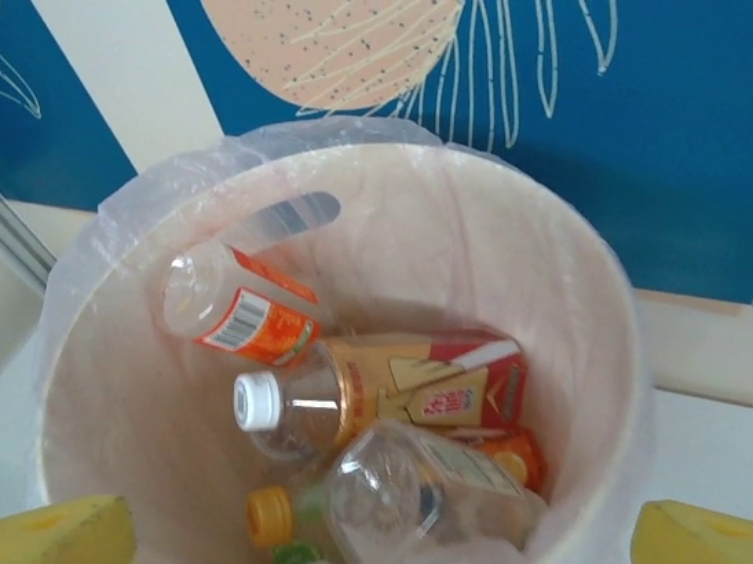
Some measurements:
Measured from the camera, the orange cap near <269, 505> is 29.2 centimetres away.
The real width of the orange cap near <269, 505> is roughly 2.7 centimetres.
